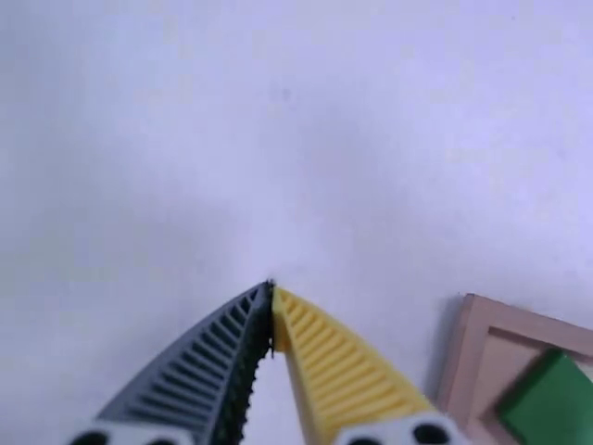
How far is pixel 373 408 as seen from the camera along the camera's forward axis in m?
0.08

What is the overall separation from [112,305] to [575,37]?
234 millimetres

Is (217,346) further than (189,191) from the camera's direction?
No

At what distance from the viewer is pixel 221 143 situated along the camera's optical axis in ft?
0.56

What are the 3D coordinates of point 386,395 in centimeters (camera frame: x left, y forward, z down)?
(-1.8, 8.3, 3.4)

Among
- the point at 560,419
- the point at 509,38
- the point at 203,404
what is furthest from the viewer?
the point at 509,38

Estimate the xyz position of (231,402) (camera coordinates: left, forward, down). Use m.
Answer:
(0.013, 0.085, 0.036)

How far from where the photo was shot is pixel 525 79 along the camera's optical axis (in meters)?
0.19

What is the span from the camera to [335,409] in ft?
0.26

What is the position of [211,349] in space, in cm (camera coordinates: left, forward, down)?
(1.9, 9.4, 2.8)

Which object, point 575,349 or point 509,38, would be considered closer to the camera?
point 575,349

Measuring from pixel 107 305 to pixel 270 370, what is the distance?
0.217 feet

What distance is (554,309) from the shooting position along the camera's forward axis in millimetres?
170

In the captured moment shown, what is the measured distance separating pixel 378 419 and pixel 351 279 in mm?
90

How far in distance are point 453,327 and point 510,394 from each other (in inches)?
1.26

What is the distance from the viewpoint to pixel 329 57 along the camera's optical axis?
182mm

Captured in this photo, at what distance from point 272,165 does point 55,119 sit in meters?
0.09

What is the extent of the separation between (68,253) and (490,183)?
0.566ft

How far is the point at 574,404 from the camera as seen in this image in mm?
155

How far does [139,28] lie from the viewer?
178mm

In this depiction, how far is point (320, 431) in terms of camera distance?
2.95 inches

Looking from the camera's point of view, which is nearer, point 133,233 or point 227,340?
point 227,340

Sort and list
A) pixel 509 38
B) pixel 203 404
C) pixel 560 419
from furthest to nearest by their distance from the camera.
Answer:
pixel 509 38, pixel 560 419, pixel 203 404
